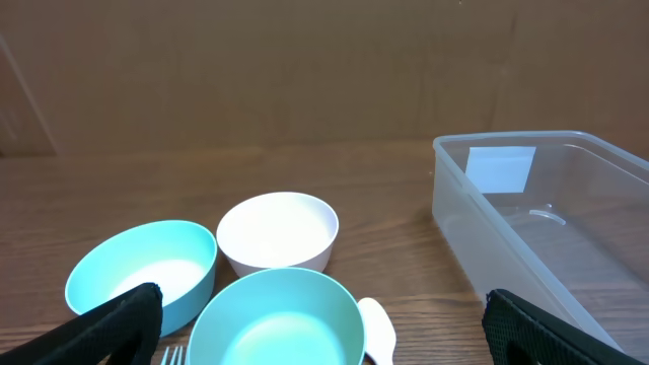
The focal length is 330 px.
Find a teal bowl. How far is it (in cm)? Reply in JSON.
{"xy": [282, 319], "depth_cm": 27.7}
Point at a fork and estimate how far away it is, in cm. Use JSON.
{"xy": [176, 350], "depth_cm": 26.3}
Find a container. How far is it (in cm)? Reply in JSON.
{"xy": [542, 194], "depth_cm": 41.6}
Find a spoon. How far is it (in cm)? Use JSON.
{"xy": [379, 329], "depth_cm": 27.1}
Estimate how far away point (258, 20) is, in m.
0.507
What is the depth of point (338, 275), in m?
0.332
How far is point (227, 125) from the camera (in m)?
0.587
